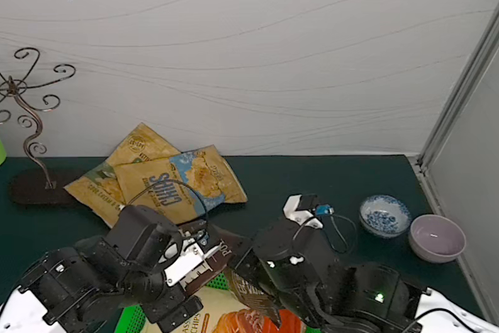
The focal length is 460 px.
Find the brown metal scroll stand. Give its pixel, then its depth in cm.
(34, 190), 115.0 cm
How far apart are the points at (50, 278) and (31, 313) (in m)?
0.040
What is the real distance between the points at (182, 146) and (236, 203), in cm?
22.9
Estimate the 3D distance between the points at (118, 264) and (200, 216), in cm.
61.8
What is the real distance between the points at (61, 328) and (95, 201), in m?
0.678
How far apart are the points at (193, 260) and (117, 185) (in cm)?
58.4
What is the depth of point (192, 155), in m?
1.222
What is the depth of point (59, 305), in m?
0.455
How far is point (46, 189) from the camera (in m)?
1.162
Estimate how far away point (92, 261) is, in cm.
50.6
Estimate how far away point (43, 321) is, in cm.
44.3
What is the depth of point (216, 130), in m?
1.231
